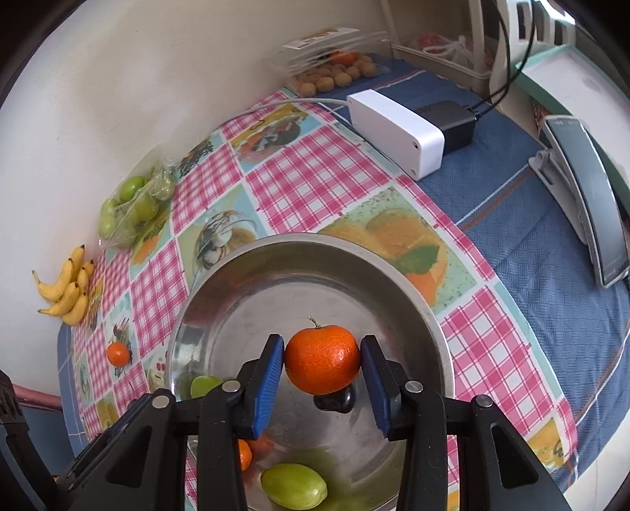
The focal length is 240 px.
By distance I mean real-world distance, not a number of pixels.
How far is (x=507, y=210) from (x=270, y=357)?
0.220m

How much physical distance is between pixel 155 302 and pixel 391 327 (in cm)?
28.3

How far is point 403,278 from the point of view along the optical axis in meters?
0.144

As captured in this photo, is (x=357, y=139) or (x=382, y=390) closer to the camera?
(x=382, y=390)

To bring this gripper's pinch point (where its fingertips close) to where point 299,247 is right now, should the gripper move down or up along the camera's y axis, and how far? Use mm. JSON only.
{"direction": "up", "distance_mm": 59}

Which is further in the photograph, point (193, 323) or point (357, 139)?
point (357, 139)

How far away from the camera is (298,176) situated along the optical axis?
0.244 meters

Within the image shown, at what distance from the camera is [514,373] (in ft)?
0.408

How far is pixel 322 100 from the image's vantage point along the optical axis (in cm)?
25.8

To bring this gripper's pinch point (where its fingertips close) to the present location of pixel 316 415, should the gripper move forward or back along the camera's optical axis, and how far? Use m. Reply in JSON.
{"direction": "forward", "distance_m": 0.036}

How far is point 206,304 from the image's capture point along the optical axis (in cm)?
20.4

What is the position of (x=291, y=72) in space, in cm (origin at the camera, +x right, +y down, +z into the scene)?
(-3.7, -26.6, 23.1)

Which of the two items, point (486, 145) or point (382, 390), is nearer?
point (382, 390)

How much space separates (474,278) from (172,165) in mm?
506

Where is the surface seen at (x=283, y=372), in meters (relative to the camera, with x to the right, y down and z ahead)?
(-0.029, 0.077, 0.183)

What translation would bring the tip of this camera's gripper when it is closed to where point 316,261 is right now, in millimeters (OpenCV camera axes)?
(-3, -48, 56)

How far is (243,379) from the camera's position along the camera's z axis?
83 millimetres

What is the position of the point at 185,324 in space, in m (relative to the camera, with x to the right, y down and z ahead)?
(-0.124, 0.044, 0.197)

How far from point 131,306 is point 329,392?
33.7 cm

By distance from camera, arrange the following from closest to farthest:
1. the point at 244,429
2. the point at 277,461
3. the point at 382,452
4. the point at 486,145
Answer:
the point at 244,429, the point at 382,452, the point at 277,461, the point at 486,145

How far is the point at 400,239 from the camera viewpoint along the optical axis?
0.188 m

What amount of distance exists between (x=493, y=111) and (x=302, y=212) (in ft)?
0.935

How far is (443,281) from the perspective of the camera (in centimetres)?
16.6

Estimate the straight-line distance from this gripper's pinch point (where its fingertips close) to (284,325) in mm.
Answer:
74

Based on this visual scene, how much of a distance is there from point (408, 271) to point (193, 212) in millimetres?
272

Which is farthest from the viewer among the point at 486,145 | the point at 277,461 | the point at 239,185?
the point at 239,185

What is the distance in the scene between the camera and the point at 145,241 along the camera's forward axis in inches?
12.47
